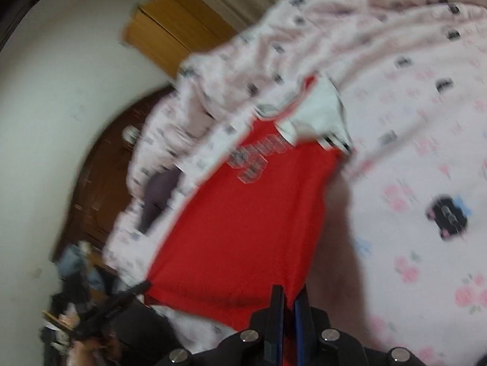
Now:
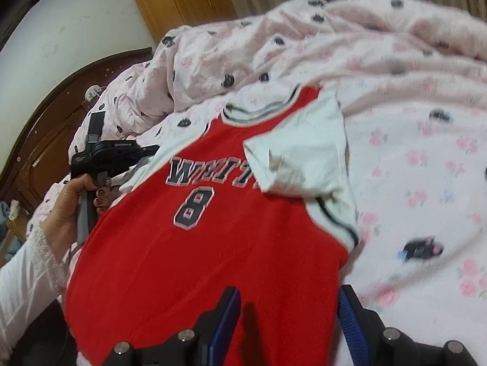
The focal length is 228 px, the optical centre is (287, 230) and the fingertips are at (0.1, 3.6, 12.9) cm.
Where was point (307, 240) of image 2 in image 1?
[320, 158]
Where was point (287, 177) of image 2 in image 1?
[303, 132]
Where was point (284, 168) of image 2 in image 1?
[300, 128]
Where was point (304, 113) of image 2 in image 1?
[310, 96]
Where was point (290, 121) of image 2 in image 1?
[302, 103]
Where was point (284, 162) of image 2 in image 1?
[299, 125]
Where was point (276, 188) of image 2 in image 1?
[299, 140]
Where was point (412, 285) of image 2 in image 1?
[382, 157]
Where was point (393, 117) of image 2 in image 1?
[370, 76]
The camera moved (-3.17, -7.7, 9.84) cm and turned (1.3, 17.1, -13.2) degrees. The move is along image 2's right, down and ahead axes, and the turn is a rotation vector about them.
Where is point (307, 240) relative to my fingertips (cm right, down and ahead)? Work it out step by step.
Same point in image 1: (320, 158)
Lens distortion: small
Without the rotation = (320, 158) rotated by (-1.3, -17.1, 13.2) degrees = (267, 166)
Disparity in y = 166 − 240 = -74 px
Pixels from centre = 166 − 230 = -64 px
Depth = (focal length × move down − pixels from centre × move ahead) ÷ disparity = (228 × (-7.7) − (-64) × 9.84) ÷ (-74) = (-1755.6 − (-629.76)) ÷ (-74) = -1125.84 ÷ (-74) = 15.2 cm
Right of the camera = (x − centre x) × depth ÷ focal length = (307 − 287) × 15.2 ÷ 228 = 1.3 cm
Down from the camera = (y − centre y) × depth ÷ focal length = (240 − 230) × 15.2 ÷ 228 = 0.7 cm
From the fingertips = (right, down, depth) − fingertips = (1.3, 0.7, 15.2) − (0.1, 3.6, 12.9) = (1.2, -2.9, 2.3) cm
Between the fingers? no
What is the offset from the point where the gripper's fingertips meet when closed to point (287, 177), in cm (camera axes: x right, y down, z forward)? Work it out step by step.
Same point in image 1: (303, 132)
Lens distortion: too large to triangulate
Depth by eye ≈ 17.3 cm
Right of the camera = (x − centre x) × depth ÷ focal length = (287 − 287) × 17.3 ÷ 228 = 0.0 cm
Down from the camera = (y − centre y) × depth ÷ focal length = (177 − 230) × 17.3 ÷ 228 = -4.0 cm
From the fingertips = (right, down, depth) − fingertips = (0.0, -4.0, 17.3) − (0.1, 3.6, 12.9) = (-0.1, -7.6, 4.4) cm
Between the fingers? no
